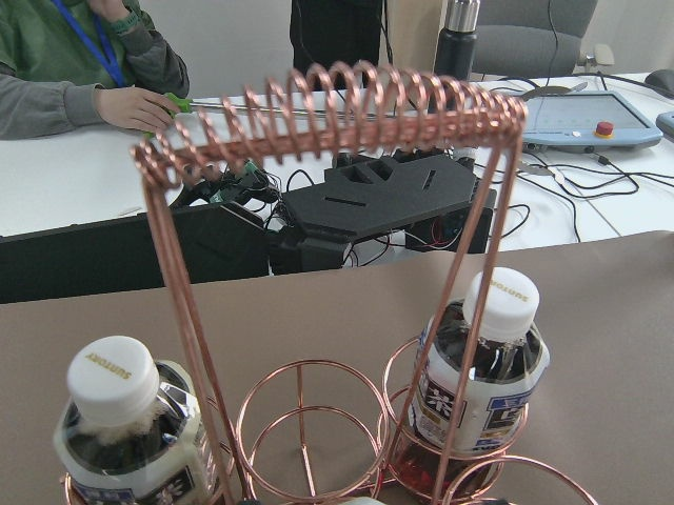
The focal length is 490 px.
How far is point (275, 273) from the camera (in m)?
0.605
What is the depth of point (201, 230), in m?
0.548
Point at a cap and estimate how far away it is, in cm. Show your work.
Position in the image: (113, 376)
Endpoints: (96, 340), (129, 422)
Size in pixels = √((129 − 96)² + (422 − 340)²) = 88 px
True size ≈ 3.5 cm
Depth = focal length × true size ÷ size in pixels = 490 × 3.5 ÷ 88 = 19.5 cm
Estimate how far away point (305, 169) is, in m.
0.874
